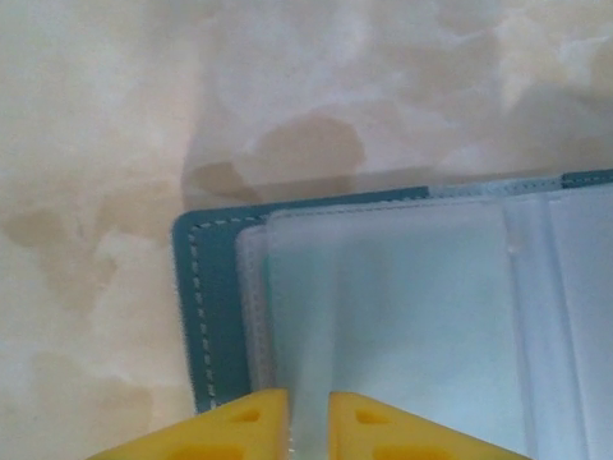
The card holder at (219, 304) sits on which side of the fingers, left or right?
Left.
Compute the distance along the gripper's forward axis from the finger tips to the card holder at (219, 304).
1.2 centimeters.
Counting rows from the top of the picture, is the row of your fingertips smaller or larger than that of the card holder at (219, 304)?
Larger.
